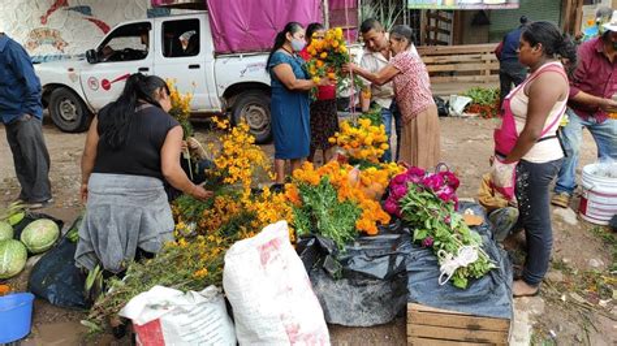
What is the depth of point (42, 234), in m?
3.836
